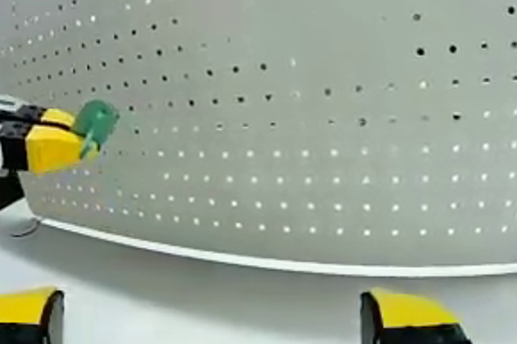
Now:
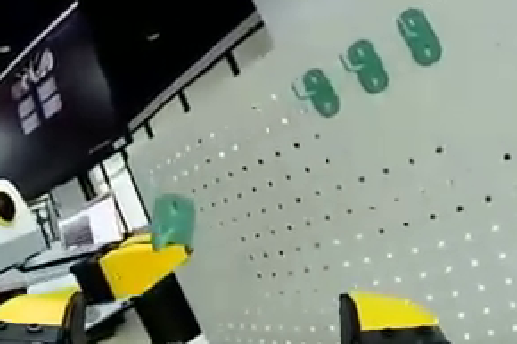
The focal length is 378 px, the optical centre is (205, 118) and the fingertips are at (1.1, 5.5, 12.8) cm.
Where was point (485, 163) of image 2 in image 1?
[327, 82]
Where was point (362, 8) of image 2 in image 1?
out of view
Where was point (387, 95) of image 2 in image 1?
out of view
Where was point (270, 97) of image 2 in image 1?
out of view
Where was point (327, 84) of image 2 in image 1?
out of view
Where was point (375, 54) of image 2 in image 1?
out of view
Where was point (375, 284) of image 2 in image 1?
[206, 179]
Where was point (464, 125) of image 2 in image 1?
[301, 34]
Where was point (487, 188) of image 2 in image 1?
[329, 108]
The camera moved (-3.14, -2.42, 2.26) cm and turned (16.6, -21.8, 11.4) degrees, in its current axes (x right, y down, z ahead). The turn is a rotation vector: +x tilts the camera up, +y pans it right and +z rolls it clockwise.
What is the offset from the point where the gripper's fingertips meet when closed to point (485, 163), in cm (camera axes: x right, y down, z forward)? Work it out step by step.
Match in image 1: (327, 82)
Lens distortion: too large to triangulate
Depth by eye ≈ 22.5 cm
Right of the camera ≈ 21.0 cm
Down from the camera ≈ 3.3 cm
Offset = (right, down, depth) − fingertips = (21.0, 3.3, 22.5) − (1.1, 5.5, 12.8) = (19.9, -2.2, 9.7) cm
Is that point where the fingertips would close? no
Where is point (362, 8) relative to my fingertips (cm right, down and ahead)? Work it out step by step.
Match in image 1: out of view, so can't triangulate
Depth by eye ≈ 27.9 cm
Right of the camera ≈ 12.7 cm
Down from the camera ≈ -9.0 cm
Offset = (right, down, depth) − fingertips = (12.7, -9.0, 27.9) − (1.1, 5.5, 12.8) = (11.6, -14.5, 15.1) cm
Is that point where the fingertips would close? no
